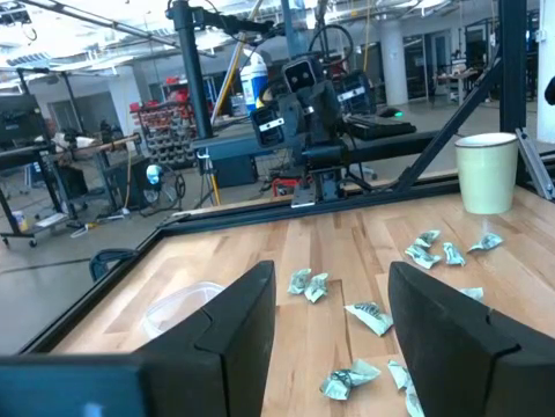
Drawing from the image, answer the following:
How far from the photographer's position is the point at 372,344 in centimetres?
34.4

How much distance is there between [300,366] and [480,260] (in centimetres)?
26.2

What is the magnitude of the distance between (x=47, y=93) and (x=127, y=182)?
1484 millimetres

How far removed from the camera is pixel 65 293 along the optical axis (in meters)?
2.445

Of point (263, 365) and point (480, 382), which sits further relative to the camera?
point (263, 365)

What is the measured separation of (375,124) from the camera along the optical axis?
1121 millimetres

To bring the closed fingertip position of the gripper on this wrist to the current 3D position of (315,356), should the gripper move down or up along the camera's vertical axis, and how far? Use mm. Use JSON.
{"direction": "down", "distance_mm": 117}

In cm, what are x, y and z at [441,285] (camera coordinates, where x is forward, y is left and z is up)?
(8.5, -3.8, -1.8)

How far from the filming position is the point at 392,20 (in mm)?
3769

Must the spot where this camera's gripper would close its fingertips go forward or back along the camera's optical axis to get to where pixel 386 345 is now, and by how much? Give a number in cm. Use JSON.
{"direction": "forward", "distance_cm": 22.9}

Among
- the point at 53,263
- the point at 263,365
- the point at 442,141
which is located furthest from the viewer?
the point at 53,263

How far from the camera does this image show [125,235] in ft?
10.548

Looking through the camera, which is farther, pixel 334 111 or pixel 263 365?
pixel 334 111

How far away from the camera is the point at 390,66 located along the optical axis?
3.861 meters

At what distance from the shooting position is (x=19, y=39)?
13.486 ft

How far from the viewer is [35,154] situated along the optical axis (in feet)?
11.393

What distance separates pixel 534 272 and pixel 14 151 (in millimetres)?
3954

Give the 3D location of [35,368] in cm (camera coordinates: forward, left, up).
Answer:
(3.6, 2.2, -1.5)

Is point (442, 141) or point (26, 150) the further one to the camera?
point (26, 150)

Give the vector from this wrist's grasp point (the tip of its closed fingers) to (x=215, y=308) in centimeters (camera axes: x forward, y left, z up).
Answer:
(-3.3, 2.9, 0.0)

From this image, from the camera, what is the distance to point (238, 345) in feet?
0.213

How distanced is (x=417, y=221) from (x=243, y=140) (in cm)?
61.4

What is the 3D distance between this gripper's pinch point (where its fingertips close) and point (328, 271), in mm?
391

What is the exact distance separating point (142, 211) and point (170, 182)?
56.0cm

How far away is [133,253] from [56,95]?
14.677 feet

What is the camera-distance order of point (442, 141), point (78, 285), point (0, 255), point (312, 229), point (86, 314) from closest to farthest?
1. point (86, 314)
2. point (312, 229)
3. point (442, 141)
4. point (78, 285)
5. point (0, 255)

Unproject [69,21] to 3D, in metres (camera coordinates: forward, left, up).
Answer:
(4.035, 2.168, 1.955)
